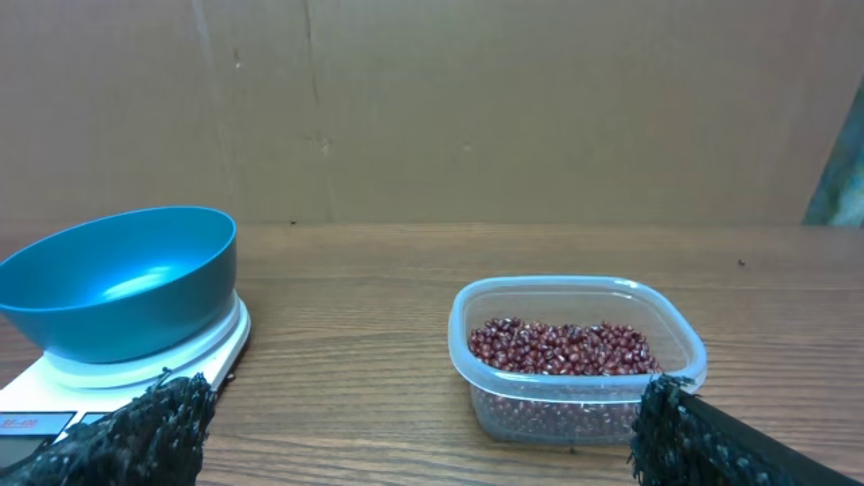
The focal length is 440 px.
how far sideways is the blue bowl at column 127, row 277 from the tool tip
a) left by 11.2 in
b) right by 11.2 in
a) left by 11.2 in
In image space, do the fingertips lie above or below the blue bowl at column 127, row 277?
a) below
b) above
a) below
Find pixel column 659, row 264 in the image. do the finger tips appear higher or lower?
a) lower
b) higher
a) lower
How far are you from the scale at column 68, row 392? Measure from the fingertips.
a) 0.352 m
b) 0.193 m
a) 0.352 m
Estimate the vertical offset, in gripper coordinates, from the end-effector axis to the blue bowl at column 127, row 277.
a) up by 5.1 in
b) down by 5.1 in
b) down by 5.1 in
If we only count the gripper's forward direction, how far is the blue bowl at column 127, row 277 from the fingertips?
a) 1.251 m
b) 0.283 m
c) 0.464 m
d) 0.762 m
b) 0.283 m
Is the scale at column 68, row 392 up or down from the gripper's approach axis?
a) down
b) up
a) down
